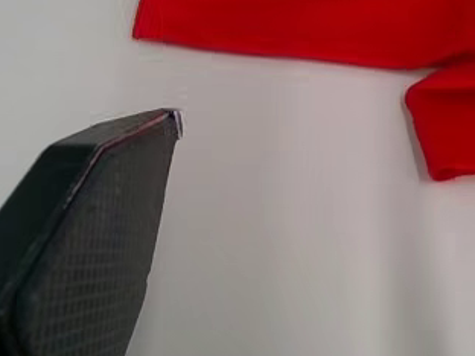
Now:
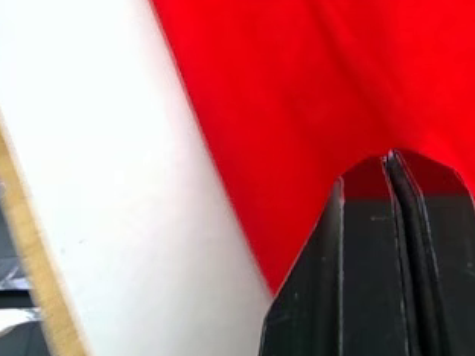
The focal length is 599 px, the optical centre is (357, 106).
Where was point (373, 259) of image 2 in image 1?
on the gripper
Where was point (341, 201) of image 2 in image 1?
on the gripper
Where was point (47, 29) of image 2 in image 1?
out of view
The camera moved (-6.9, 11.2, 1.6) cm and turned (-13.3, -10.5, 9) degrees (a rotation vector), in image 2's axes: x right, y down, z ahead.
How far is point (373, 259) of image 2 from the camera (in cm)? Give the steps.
Match in image 1: it moves with the camera, so can't triangulate
Estimated depth ≈ 6.6 cm
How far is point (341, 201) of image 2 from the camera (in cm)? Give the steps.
Match in image 1: it moves with the camera, so can't triangulate
Estimated depth ≈ 7.5 cm
